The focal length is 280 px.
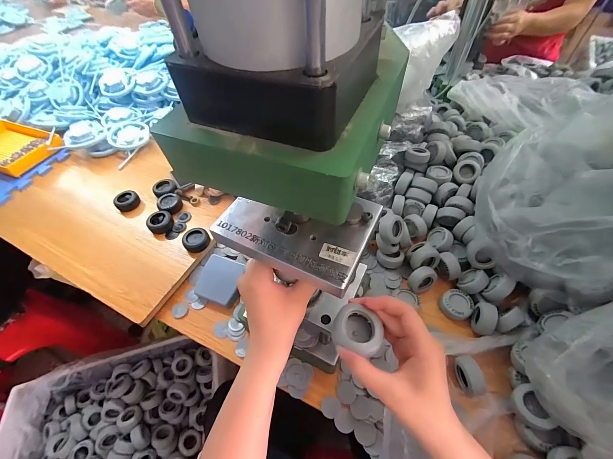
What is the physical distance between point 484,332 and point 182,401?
2.102 feet

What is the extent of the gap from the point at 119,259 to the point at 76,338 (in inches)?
21.94

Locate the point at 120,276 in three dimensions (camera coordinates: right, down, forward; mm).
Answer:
(-320, 81, 478)

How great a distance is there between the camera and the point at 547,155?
46.1 cm

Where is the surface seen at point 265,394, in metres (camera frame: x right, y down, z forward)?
(-0.040, 0.160, 0.270)

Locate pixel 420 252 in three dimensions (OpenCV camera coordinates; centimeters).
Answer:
(19.2, 3.9, 46.9)

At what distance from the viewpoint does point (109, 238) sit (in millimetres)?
525

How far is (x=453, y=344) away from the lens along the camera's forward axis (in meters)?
0.41

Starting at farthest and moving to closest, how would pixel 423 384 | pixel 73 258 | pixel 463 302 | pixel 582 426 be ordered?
pixel 73 258 > pixel 463 302 > pixel 582 426 > pixel 423 384

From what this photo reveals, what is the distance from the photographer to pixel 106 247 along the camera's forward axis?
0.51 m

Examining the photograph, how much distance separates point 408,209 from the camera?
544 mm

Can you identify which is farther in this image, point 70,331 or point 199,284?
point 70,331

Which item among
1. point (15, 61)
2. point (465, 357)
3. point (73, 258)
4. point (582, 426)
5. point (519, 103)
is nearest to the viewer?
point (582, 426)

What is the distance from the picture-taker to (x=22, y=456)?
0.62m

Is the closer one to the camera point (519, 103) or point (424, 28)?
point (424, 28)

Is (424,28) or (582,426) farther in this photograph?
(424,28)

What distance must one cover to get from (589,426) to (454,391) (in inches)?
5.22

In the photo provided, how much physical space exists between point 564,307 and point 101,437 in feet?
2.93

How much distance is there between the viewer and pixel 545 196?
418 millimetres

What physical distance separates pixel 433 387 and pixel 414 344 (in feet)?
0.13

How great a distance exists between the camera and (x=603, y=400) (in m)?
0.29

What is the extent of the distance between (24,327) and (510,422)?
105.2cm

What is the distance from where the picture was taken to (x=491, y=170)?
1.550 ft
